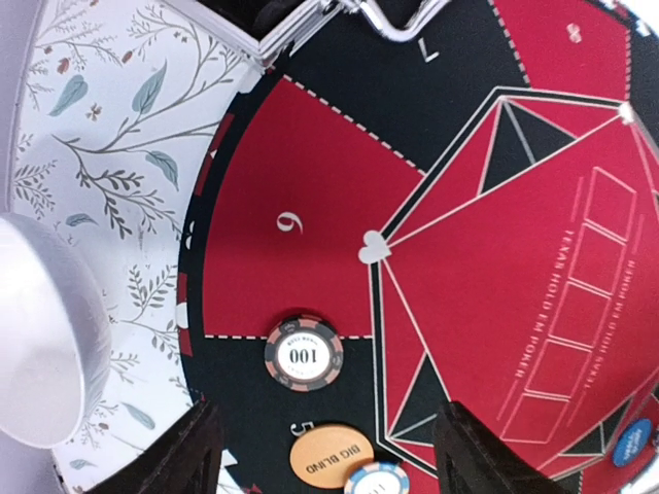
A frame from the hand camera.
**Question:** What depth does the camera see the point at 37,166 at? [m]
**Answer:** 0.166m.

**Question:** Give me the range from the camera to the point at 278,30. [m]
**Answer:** 0.131m.

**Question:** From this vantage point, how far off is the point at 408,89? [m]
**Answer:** 0.166m.

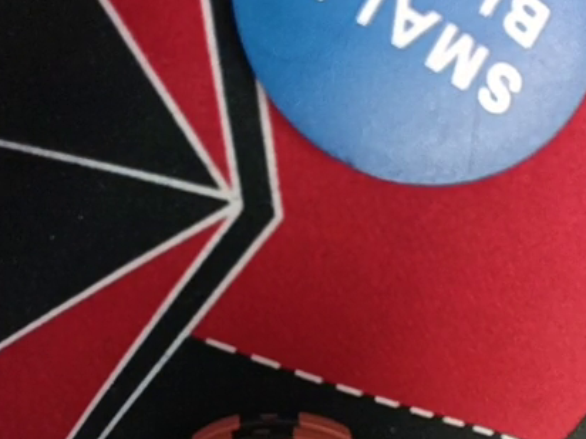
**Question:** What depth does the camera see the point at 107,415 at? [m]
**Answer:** 0.077m.

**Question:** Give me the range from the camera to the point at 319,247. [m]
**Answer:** 0.067m.

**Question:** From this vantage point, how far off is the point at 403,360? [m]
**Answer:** 0.075m.

